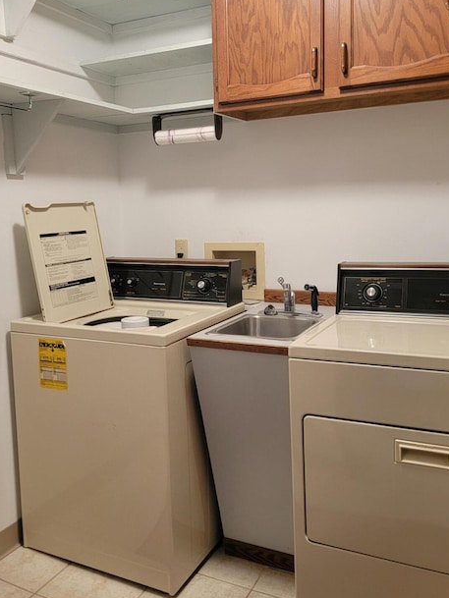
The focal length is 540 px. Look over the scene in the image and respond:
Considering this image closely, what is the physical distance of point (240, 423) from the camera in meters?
1.90

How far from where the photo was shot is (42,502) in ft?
6.99

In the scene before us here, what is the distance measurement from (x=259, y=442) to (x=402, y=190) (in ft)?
3.72

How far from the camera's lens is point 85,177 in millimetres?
2517

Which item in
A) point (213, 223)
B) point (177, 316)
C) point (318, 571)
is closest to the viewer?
point (318, 571)

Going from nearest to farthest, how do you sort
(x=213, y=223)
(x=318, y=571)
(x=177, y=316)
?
(x=318, y=571) < (x=177, y=316) < (x=213, y=223)

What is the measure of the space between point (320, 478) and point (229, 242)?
123cm

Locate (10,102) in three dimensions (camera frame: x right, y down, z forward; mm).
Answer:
(-819, -751, 1989)

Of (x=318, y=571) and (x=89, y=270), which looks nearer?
(x=318, y=571)

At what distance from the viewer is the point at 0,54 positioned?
1.96m

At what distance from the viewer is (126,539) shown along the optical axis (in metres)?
1.98

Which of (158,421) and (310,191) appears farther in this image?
(310,191)

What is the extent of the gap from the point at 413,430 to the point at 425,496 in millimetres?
181

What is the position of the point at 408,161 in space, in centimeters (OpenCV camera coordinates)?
(73, -55, 213)

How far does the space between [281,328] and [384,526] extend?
0.85m

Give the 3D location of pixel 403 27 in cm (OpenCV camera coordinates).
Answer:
(59, -89, 173)

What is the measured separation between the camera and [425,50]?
67.3 inches

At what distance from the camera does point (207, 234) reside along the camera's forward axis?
257 centimetres

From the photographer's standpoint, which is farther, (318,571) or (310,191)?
(310,191)

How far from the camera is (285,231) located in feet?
7.85

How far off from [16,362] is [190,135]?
1202 millimetres

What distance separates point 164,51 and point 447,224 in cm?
133

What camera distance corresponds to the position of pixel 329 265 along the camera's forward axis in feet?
7.61
